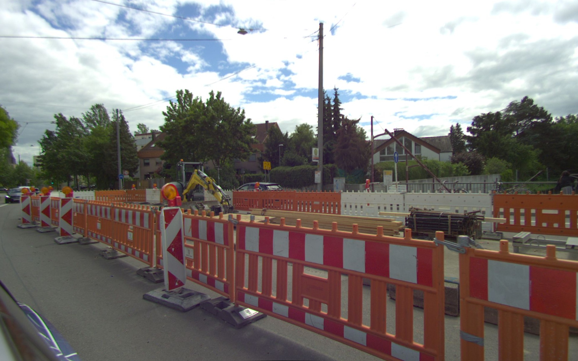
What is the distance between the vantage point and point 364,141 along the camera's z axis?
69.6 feet

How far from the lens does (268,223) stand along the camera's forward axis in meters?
8.09

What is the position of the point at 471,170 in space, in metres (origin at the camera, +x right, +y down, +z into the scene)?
(24.63, -1.15, 39.52)

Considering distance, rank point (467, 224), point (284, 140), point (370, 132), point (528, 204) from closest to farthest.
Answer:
point (467, 224), point (528, 204), point (370, 132), point (284, 140)

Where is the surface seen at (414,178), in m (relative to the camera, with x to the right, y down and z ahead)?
(11.22, -0.10, 25.87)

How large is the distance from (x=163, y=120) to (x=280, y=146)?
16.3m

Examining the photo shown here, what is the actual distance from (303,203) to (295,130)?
46.0 meters

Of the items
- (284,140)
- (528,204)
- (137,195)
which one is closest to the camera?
(528,204)

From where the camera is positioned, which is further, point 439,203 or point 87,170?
point 87,170

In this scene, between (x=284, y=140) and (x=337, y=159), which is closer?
(x=337, y=159)

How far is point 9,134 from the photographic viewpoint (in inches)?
1001

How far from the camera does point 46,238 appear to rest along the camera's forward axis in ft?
28.5

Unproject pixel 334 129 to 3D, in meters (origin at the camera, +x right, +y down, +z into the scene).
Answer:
(4.72, -4.62, 28.35)

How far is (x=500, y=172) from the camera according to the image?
145 feet

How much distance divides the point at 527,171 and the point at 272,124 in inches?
2019

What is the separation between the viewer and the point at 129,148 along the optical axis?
171 feet

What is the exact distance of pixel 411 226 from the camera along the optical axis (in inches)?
263

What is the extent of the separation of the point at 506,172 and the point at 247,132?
3895 centimetres

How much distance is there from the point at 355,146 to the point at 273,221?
606 inches

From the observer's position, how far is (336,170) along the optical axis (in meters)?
21.5

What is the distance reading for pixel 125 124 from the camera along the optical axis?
52357mm

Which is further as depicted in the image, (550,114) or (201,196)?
(550,114)

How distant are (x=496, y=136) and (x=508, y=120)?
746cm
